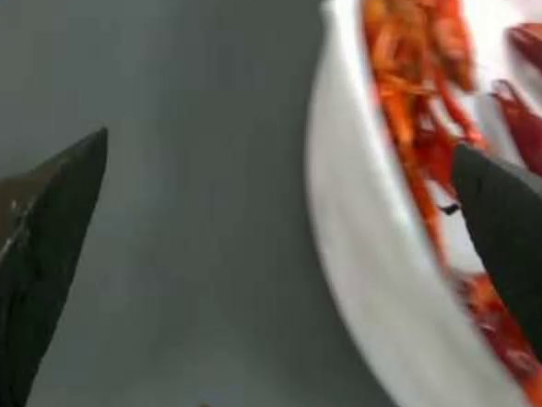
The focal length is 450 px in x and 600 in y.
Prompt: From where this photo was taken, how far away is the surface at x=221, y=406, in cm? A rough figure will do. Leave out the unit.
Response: 19

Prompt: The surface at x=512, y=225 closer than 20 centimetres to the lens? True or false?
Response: true

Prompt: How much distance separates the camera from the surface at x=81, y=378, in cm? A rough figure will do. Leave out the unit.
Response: 18

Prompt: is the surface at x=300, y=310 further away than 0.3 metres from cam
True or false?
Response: false

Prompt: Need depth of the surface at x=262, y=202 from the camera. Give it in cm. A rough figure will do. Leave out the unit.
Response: 22

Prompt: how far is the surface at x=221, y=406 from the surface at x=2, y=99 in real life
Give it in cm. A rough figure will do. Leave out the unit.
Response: 14

